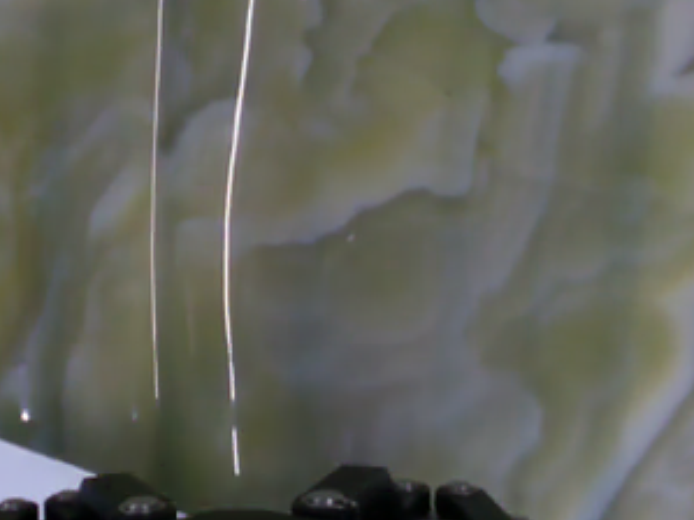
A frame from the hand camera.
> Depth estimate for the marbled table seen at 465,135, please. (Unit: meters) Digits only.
0.270
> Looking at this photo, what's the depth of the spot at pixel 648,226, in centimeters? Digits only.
26.7
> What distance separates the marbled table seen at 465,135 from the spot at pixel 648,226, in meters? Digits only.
0.049
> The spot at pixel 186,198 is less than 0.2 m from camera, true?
no
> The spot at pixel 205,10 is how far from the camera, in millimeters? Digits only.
279
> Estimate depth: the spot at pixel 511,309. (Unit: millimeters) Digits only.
276
